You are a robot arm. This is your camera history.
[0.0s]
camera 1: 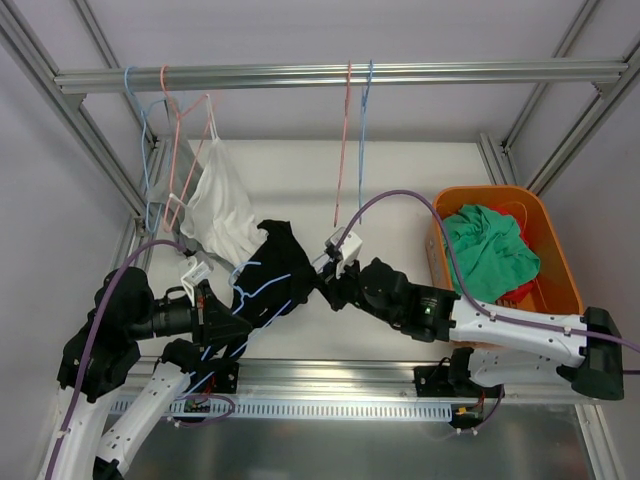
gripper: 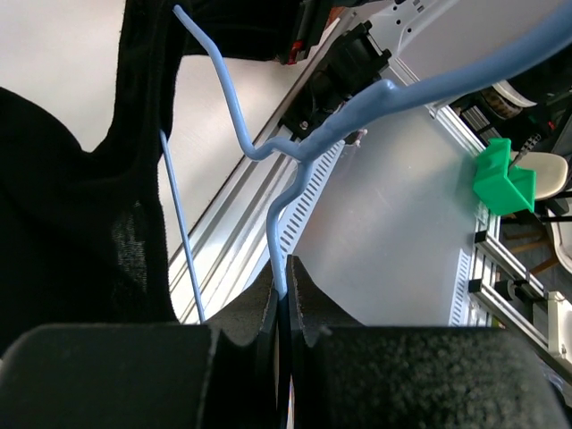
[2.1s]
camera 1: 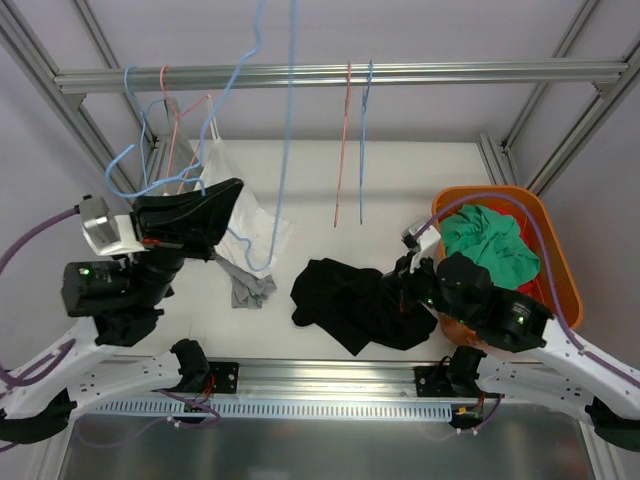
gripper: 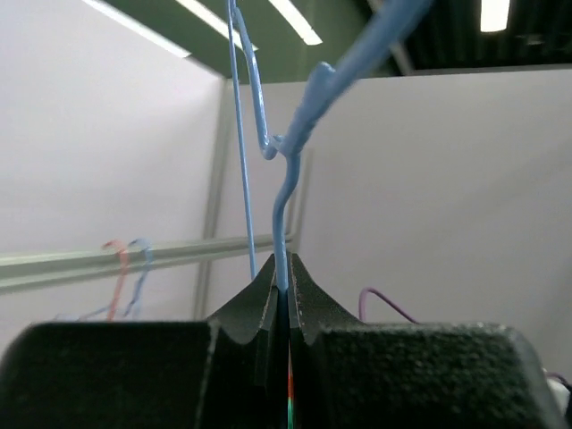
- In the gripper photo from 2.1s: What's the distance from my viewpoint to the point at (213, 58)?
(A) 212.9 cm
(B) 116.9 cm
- A
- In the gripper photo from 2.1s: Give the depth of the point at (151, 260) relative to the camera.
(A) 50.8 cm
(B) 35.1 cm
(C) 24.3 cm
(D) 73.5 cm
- A
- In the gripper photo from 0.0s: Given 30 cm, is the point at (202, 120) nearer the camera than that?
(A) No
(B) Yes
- A
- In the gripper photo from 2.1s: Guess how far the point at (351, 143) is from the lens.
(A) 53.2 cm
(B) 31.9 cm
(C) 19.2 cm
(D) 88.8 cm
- D
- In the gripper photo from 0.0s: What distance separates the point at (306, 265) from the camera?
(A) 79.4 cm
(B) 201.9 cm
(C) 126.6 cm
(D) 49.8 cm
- D
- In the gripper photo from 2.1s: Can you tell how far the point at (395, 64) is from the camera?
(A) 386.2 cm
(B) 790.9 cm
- A
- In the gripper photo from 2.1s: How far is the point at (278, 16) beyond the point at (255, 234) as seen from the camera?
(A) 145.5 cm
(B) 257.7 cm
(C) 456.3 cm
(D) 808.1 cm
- A
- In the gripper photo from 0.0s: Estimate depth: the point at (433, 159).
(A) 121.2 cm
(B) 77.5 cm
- B
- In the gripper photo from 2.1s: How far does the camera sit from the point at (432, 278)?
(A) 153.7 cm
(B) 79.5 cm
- B
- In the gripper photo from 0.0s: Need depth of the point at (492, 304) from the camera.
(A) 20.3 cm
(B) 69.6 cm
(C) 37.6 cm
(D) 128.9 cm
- B
